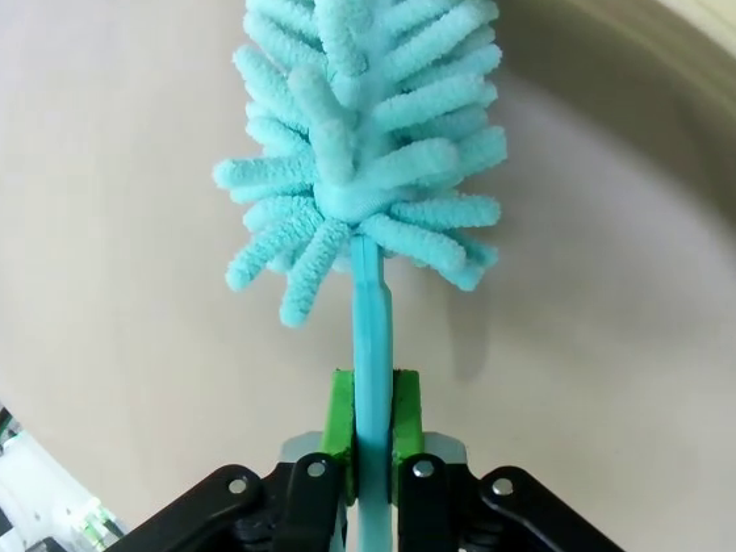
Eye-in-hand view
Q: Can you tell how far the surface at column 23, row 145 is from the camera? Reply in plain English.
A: About 11 inches from the camera.
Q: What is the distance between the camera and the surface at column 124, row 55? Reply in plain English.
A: 9 inches.
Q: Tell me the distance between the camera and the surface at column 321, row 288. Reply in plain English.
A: I'd estimate 9 inches.
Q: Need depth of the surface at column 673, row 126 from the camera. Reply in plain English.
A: About 7 inches.
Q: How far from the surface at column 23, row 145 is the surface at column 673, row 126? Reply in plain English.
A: Roughly 16 inches in a straight line.
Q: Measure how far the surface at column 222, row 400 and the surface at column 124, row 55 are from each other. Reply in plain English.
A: Close to 8 inches.
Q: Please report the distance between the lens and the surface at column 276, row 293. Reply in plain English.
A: About 9 inches from the camera.
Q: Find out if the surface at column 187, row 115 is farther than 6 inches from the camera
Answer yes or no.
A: Yes
